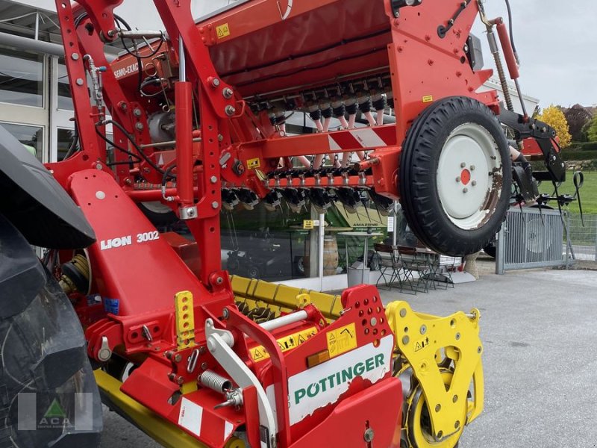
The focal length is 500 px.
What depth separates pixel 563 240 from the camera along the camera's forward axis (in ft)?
45.0

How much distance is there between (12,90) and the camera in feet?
19.7

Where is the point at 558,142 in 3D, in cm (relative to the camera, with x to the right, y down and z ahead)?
(179, -56, 343)

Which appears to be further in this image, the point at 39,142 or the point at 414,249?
the point at 414,249

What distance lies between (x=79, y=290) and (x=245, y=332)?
4.32 ft

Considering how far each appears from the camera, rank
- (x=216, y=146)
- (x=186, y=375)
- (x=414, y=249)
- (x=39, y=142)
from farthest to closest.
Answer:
(x=414, y=249) > (x=39, y=142) > (x=216, y=146) > (x=186, y=375)

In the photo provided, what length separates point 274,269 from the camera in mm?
8008

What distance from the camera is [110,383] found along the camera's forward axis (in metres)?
2.67

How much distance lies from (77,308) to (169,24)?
1638mm

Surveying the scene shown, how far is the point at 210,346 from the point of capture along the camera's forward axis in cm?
200

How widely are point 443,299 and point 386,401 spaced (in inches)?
255

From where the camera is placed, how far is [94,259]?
7.84 ft

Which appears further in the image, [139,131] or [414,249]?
[414,249]

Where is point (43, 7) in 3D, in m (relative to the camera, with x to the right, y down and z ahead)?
(-2.67, -2.27, 5.23)

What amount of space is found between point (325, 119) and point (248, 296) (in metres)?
1.38

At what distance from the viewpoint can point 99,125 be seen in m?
2.95

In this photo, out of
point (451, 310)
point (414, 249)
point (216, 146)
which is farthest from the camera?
point (414, 249)

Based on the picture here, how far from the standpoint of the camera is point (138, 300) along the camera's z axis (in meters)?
2.35

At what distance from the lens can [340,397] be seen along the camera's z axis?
218cm

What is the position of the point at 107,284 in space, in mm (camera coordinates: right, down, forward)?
(-893, 280, 2326)

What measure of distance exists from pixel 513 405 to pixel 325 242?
495cm

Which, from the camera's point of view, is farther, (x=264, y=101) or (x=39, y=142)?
(x=39, y=142)

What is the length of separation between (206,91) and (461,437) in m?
2.77
